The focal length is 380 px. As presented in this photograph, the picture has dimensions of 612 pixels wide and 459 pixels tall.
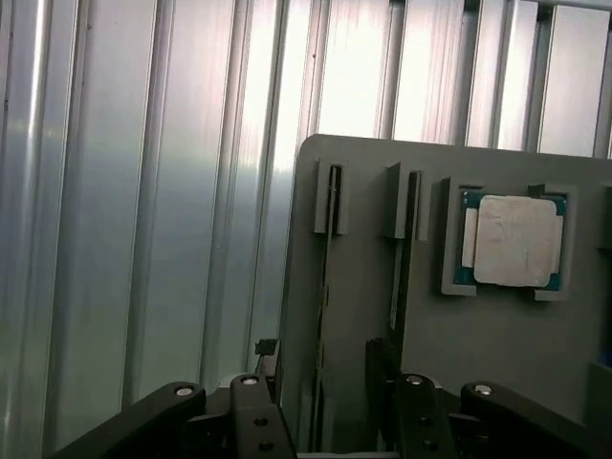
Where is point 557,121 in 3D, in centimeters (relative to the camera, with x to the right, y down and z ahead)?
(13.6, -6.0, 20.0)

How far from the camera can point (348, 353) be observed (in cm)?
19.1

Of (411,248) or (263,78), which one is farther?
(263,78)

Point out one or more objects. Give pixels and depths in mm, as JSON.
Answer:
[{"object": "holder", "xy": [478, 354], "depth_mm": 194}, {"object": "ram", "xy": [328, 287], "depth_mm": 190}]

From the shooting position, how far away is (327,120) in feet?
0.642

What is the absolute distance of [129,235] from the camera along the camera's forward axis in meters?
0.194

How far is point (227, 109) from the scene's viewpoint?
0.195 metres

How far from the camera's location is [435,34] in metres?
0.198

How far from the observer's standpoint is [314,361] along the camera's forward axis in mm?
191

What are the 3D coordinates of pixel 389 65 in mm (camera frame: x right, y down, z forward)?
(45, -89, 198)

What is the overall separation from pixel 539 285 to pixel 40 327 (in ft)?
0.830

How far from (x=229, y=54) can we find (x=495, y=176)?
0.497 ft

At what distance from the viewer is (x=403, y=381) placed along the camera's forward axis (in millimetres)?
104

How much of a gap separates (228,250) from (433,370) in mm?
123

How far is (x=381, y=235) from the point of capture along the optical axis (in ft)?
0.627

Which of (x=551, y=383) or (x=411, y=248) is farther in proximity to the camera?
(x=551, y=383)

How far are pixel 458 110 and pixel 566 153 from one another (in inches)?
2.47
